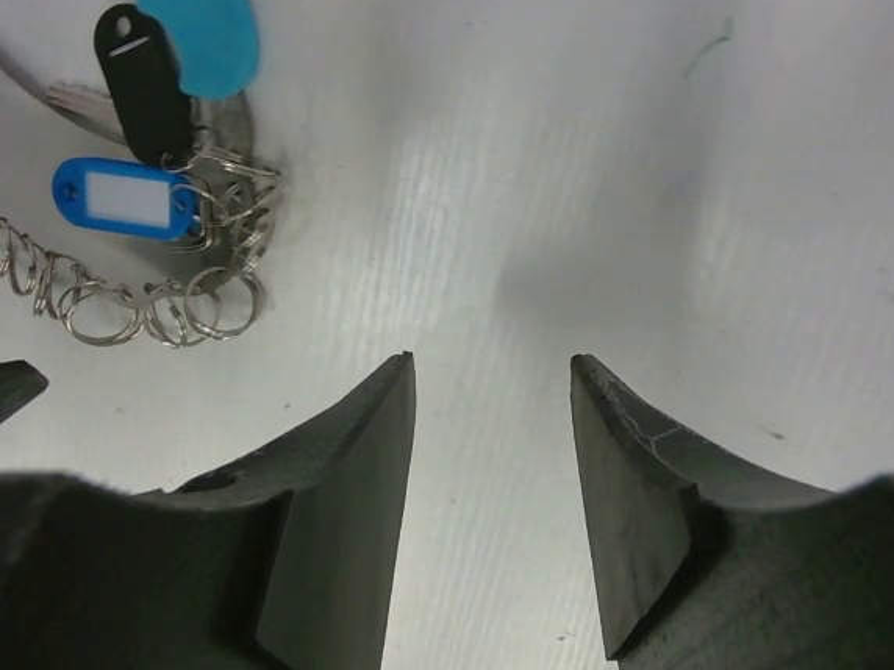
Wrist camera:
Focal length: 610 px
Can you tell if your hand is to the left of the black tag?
no
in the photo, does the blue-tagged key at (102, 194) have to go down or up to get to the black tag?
up
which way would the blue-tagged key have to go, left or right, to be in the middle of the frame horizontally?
right
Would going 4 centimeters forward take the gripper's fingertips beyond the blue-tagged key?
no
